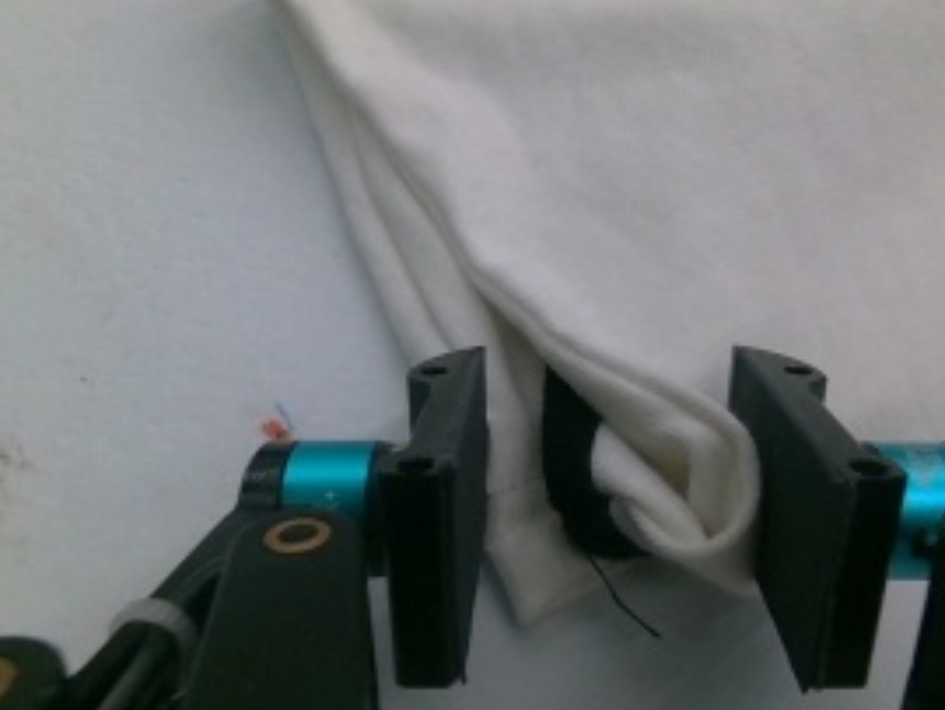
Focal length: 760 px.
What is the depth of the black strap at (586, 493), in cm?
10.1
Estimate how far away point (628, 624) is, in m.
0.103
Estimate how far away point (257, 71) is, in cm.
15.4
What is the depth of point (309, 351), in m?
0.121
